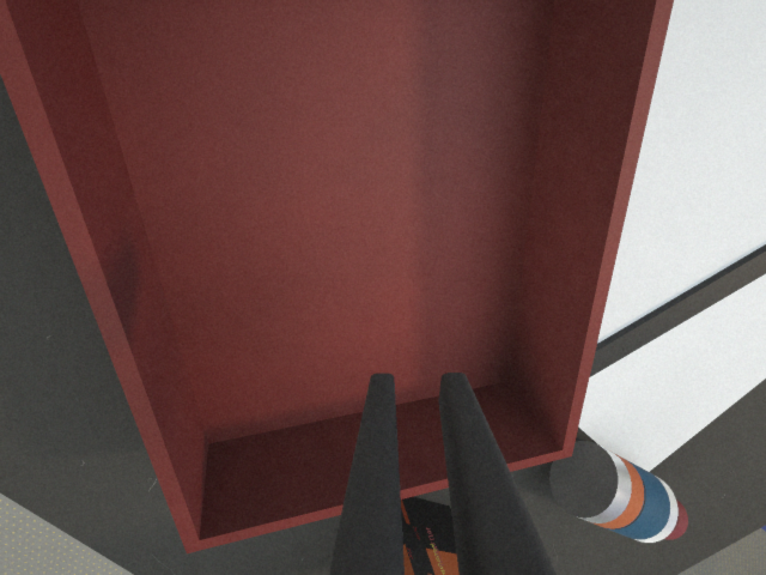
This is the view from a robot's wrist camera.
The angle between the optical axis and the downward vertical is 31°.
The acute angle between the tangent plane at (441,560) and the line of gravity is 0°.
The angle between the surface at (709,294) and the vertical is 90°.
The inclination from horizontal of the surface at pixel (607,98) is 90°.
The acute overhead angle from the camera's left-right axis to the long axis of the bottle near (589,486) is 38°.
